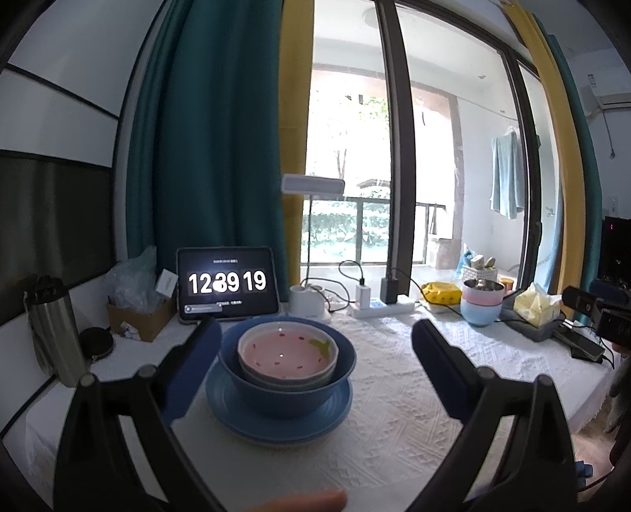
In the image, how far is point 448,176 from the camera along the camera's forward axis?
2.12 meters

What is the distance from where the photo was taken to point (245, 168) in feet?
1.82

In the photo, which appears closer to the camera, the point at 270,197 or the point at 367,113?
the point at 270,197

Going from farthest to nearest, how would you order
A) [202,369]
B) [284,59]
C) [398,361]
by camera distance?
[284,59] → [398,361] → [202,369]

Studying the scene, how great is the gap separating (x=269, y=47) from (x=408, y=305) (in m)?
0.78

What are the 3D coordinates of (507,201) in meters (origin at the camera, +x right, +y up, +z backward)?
(1.511, 0.427, -1.440)

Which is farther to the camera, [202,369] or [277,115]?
[277,115]

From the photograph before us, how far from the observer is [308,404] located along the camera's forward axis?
220 mm

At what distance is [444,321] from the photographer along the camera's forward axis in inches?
21.60

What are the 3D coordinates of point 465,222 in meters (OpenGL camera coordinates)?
(1.566, 0.344, -2.177)

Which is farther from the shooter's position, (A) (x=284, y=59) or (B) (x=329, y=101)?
(B) (x=329, y=101)

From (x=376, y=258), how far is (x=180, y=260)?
2021mm

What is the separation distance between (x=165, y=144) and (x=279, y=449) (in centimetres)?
68.5

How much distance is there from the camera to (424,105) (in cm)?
195.4

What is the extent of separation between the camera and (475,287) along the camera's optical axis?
530 mm

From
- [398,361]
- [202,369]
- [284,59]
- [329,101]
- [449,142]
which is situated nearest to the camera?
[202,369]

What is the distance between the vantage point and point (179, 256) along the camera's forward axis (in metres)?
0.52

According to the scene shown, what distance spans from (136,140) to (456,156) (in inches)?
102.25

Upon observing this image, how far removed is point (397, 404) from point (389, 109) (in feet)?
2.83

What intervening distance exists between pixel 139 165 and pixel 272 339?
0.55m

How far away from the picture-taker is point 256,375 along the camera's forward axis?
0.23 m

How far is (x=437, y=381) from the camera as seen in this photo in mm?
82

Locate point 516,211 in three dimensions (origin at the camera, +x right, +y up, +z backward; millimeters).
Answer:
(1561, 343, -1382)
